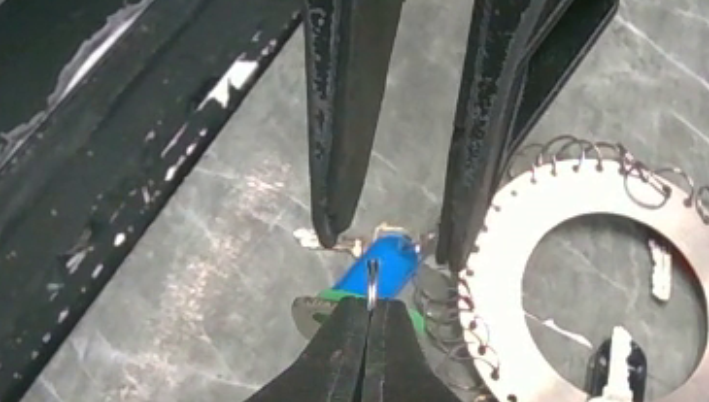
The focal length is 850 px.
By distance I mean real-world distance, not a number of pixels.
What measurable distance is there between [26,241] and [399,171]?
16.2cm

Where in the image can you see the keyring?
(614, 195)

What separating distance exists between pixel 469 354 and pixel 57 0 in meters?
0.25

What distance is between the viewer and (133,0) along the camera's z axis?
41.3 centimetres

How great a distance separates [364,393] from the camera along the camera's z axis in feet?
0.33

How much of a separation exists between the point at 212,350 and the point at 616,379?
16.5 cm

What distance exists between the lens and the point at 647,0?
463 millimetres

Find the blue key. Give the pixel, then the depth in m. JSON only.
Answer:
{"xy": [387, 267], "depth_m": 0.359}

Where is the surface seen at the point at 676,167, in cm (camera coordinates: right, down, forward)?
(15.3, -1.6, 39.1)

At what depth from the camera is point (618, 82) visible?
0.43 m

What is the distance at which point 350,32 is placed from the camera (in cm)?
15.2

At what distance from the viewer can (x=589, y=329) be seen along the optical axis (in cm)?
36.0

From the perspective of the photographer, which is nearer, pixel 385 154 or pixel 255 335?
pixel 255 335

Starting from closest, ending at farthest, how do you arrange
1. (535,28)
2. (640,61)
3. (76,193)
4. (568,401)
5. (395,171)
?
(535,28), (568,401), (76,193), (395,171), (640,61)

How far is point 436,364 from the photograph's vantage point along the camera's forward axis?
0.34 m

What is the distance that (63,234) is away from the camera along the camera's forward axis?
13.94 inches

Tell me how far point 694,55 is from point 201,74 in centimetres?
26.0

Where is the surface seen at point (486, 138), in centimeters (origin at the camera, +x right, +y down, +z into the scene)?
(2.4, -1.1, 14.9)

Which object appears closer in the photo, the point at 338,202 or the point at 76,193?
the point at 338,202
